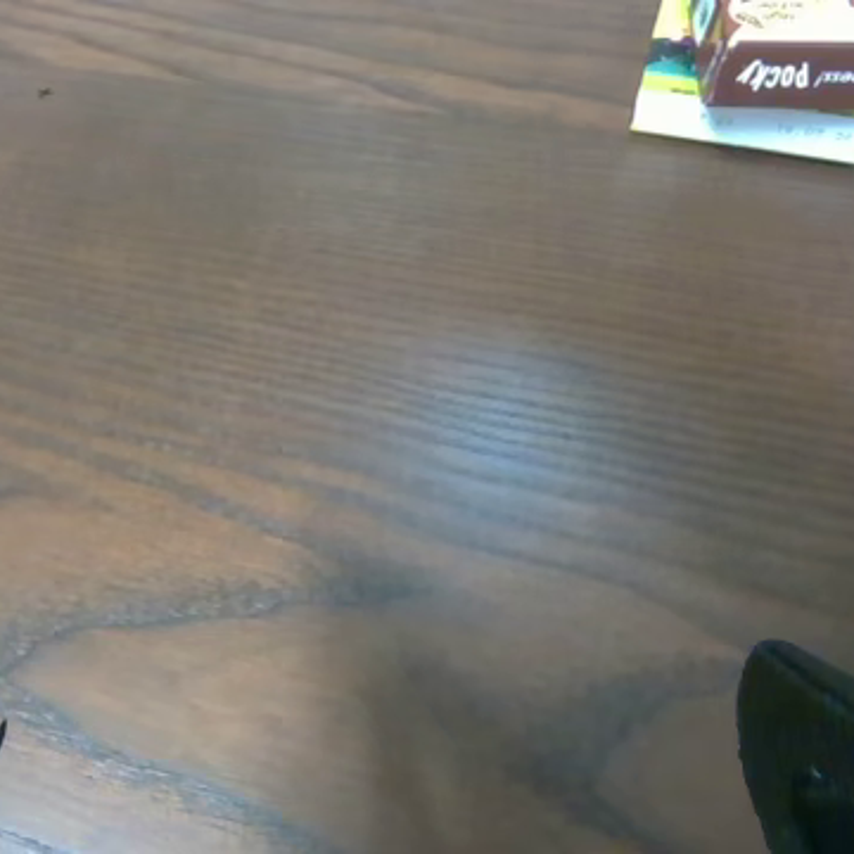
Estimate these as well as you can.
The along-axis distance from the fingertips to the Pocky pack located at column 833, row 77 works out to 0.19 m.
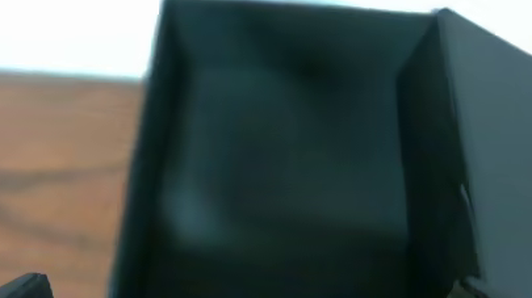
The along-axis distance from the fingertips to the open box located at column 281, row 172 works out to 0.20 m.
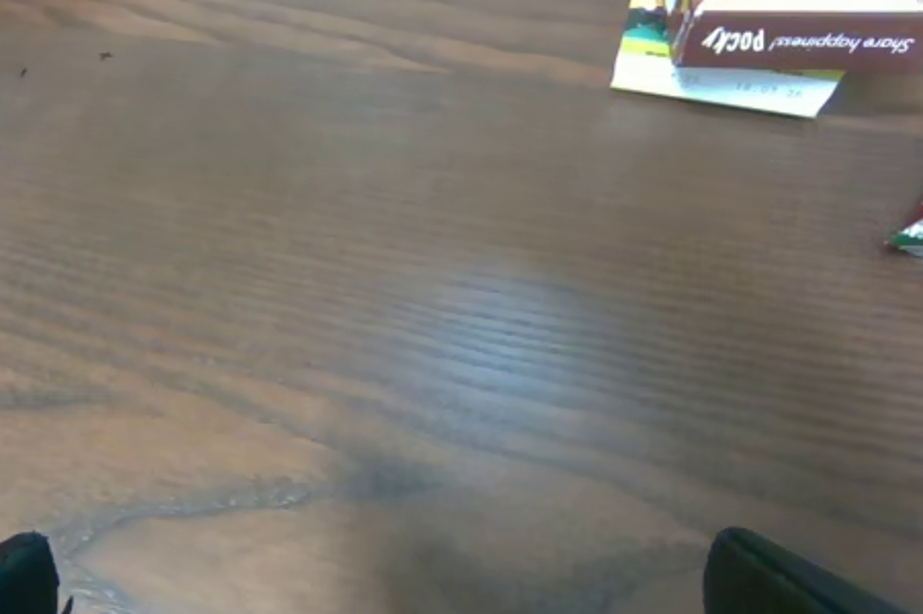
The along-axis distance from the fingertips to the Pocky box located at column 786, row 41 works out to 0.19 m.
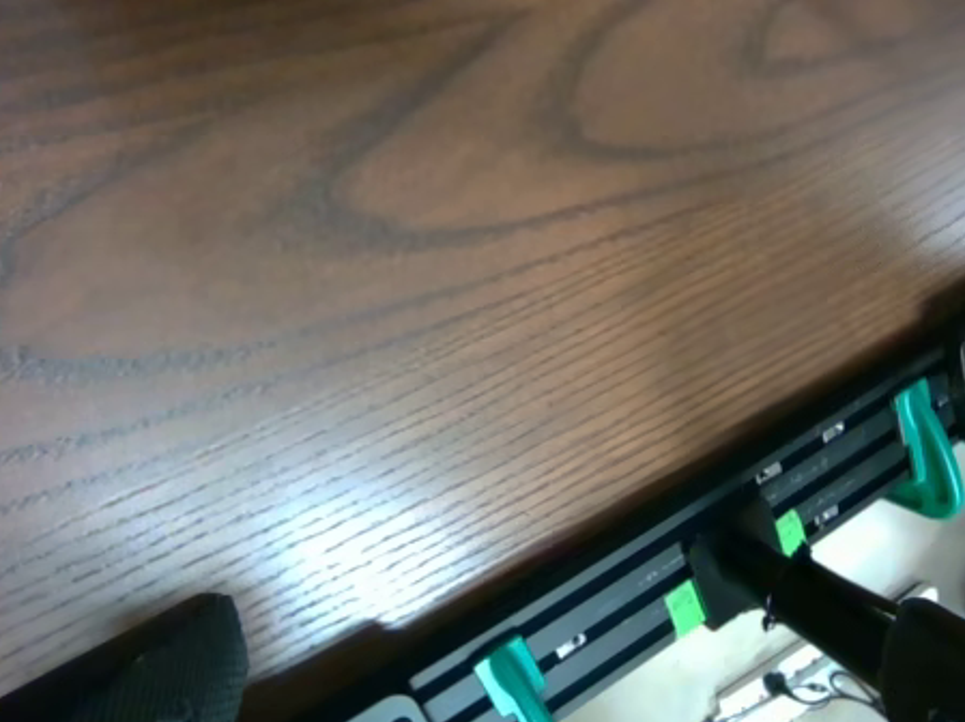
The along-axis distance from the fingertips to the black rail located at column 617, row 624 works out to 0.16 m.
